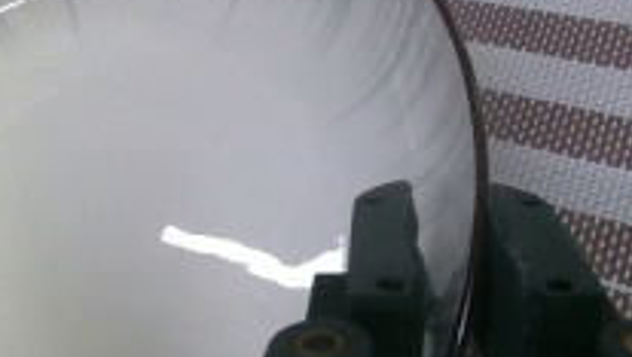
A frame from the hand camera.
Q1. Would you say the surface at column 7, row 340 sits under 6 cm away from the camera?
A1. nope

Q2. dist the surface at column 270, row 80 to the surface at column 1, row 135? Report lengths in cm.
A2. 8

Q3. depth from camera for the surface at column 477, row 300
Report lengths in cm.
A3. 9

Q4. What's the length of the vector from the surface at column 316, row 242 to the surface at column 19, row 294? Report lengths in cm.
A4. 7

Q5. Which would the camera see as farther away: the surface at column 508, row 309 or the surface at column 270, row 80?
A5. surface at column 270, row 80

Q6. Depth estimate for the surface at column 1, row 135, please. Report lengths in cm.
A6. 18

